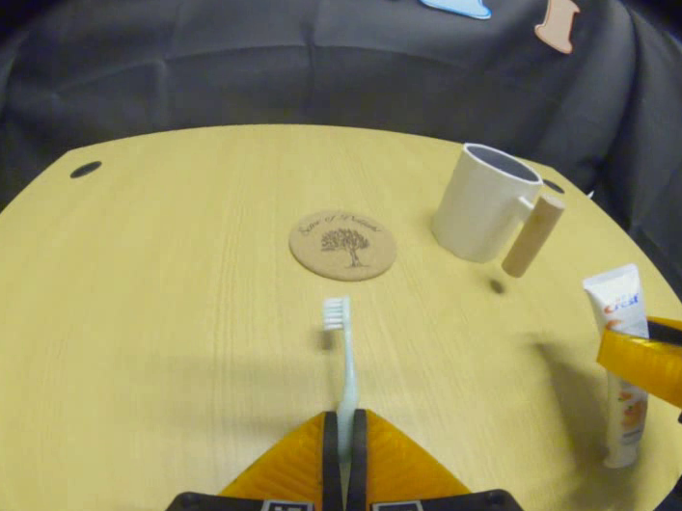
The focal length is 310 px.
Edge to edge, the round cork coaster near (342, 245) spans 94 mm.
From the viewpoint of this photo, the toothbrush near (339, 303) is 182 mm away.
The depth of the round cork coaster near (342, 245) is 265 mm.
